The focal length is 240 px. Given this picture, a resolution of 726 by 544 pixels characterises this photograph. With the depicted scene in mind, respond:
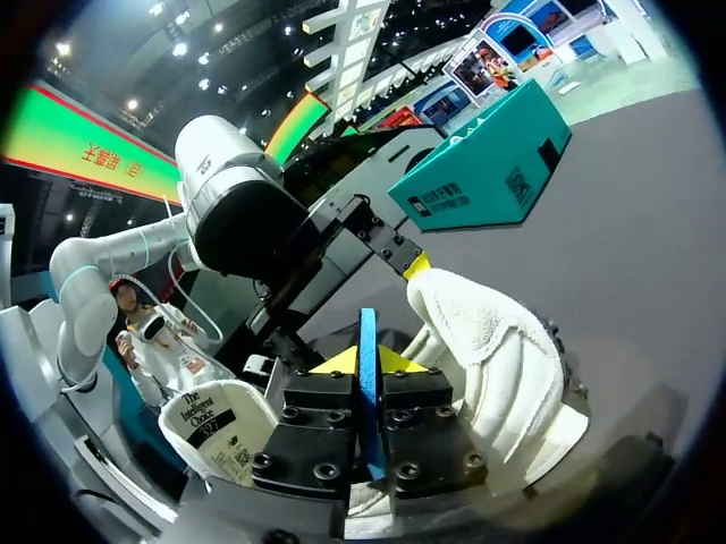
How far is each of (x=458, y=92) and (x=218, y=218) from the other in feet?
28.135

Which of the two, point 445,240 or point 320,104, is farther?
point 320,104

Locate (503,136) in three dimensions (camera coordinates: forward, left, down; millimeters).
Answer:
(263, -187, -173)

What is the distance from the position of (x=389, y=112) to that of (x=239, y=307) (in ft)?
24.058

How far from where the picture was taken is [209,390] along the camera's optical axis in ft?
0.304

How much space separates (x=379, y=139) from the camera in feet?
8.258

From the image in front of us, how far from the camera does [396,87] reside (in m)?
6.698

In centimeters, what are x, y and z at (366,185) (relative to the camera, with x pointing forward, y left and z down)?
(252.4, 1.7, -82.4)

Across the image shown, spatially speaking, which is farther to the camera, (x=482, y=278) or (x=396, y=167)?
(x=396, y=167)

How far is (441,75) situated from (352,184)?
24.237ft

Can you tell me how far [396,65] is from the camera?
20.776 feet

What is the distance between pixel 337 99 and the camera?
253.32 inches

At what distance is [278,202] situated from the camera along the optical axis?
141 mm

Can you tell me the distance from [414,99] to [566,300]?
8.590m

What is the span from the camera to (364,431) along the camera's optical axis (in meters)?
0.075

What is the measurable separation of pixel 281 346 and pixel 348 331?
1.078 ft

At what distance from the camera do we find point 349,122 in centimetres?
679.6

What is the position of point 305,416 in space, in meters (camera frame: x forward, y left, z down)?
(0.069, 0.022, 0.054)

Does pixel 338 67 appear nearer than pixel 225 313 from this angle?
No

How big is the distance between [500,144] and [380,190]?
2.386m

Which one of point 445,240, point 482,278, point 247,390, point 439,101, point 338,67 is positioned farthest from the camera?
point 439,101

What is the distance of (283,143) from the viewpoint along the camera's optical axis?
5995mm

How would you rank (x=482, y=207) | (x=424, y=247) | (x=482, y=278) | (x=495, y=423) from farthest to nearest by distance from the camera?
(x=424, y=247), (x=482, y=207), (x=482, y=278), (x=495, y=423)
